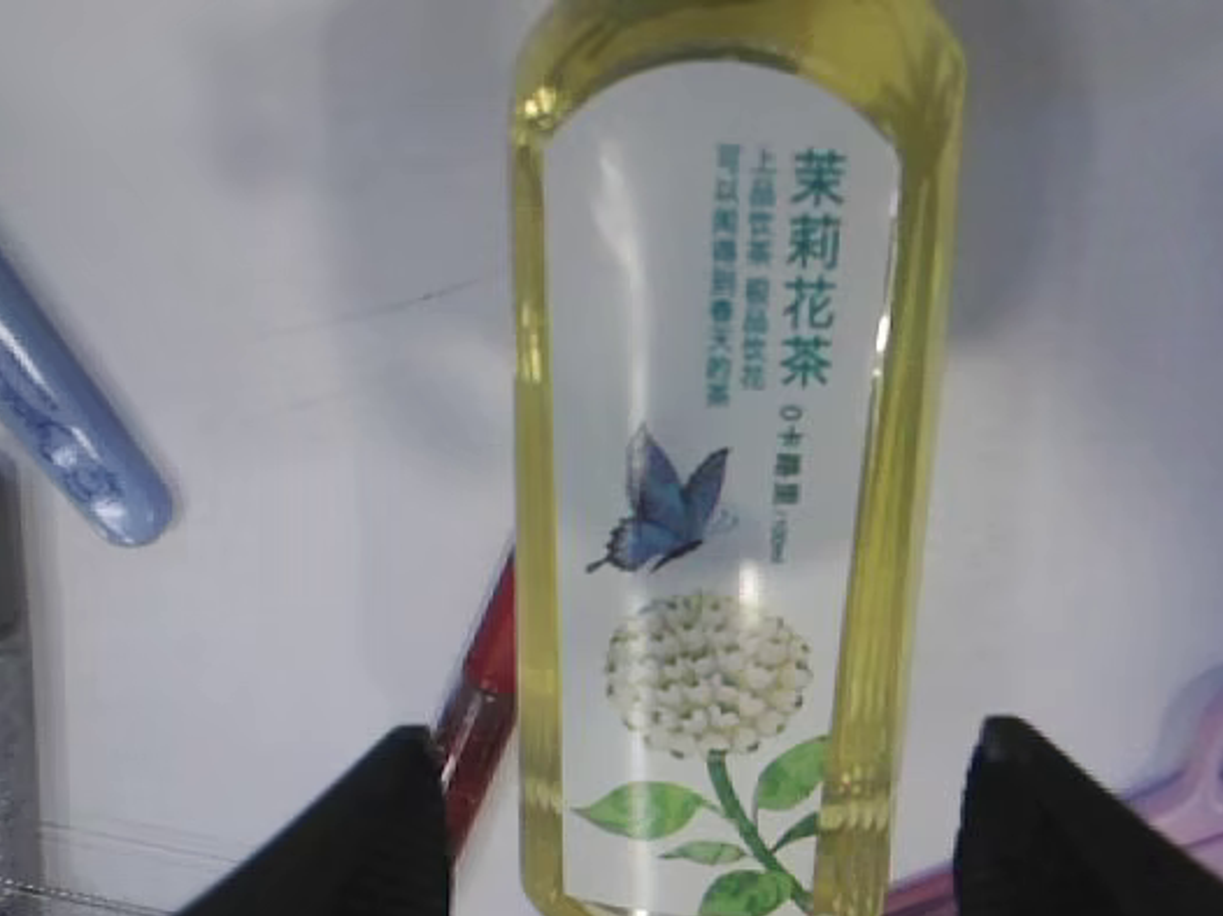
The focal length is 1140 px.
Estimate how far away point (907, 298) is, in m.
0.14
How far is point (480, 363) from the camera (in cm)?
20.9
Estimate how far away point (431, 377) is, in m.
0.21
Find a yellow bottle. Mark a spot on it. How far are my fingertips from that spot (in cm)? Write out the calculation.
Where the fingertips would meet: pixel (695, 753), depth ≈ 12.1 cm
Yellow bottle: pixel (735, 163), depth ≈ 13.3 cm
Forward = object depth - fingertip depth = 13.3 - 12.1 = 1.2 cm
Right of the fingertips ≈ 0.5 cm
Down from the fingertips ≈ -6.6 cm
Distance = √(forward² + right² + down²) = √(1.2² + 0.5² + (-6.6)²) = 6.7 cm
